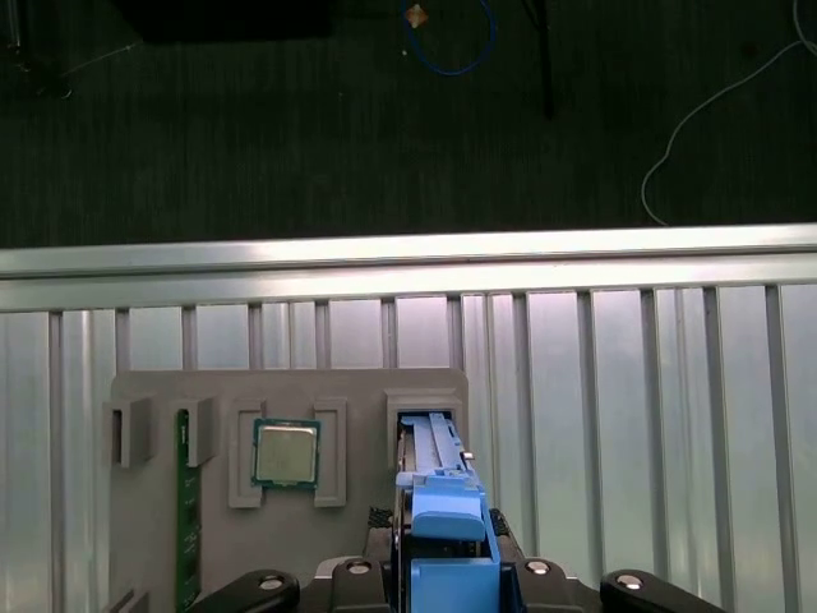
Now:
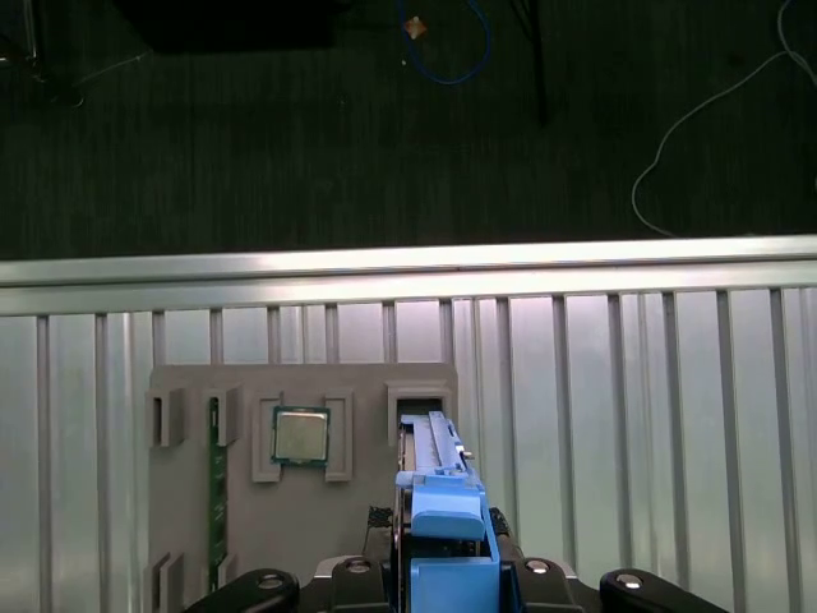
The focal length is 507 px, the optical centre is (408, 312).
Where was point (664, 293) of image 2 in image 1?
[705, 287]
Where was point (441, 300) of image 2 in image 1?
[448, 296]
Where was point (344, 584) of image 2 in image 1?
on the gripper
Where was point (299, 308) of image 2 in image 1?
[285, 305]
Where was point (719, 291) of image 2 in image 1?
[767, 286]
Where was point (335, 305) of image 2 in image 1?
[326, 302]
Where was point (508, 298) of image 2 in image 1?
[526, 293]
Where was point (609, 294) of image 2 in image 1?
[642, 289]
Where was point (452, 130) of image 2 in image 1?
[455, 123]
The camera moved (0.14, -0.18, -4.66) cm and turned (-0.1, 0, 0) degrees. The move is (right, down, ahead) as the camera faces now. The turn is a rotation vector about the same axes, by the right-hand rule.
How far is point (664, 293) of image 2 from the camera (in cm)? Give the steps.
Match in image 1: (705, 287)
Lens distortion: small
With the camera's turn undone = (705, 287) rotated by (0.1, 0, 0) degrees = (705, 286)
Shift in x = 705 - 664 = 41 px
Pixels from centre = 705 - 408 = 297 px
Depth = (focal length * move right - pixels from centre * move ahead) / shift = (507 * 0.14 - 297 * (-4.66)) / 41 = (70.98 - (-1384.02)) / 41 = 1455 / 41 = 35.5 cm
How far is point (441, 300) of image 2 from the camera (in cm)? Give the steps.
Match in image 1: (448, 296)
Lens distortion: small
With the camera's turn undone = (448, 296) rotated by (0.1, 0, 0) degrees = (448, 295)
Shift in x = 448 - 441 = 7 px, too small to triangulate
Depth by eye ~ 35.4 cm
